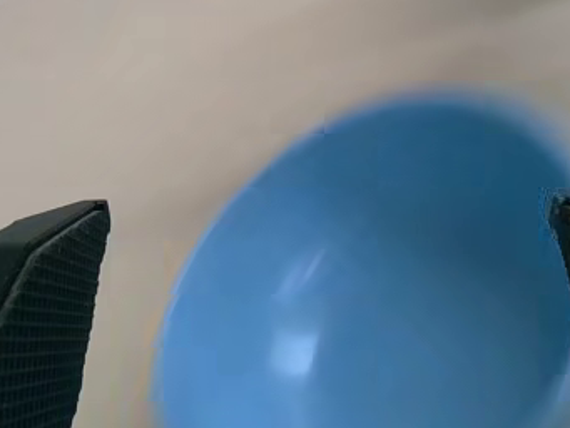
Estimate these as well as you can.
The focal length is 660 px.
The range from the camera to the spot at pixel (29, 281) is 7 centimeters.
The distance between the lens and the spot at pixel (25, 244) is 8 centimeters.
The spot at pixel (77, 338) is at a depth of 9 centimeters.
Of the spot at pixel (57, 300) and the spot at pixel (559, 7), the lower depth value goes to the spot at pixel (57, 300).
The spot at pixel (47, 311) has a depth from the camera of 8 centimeters.
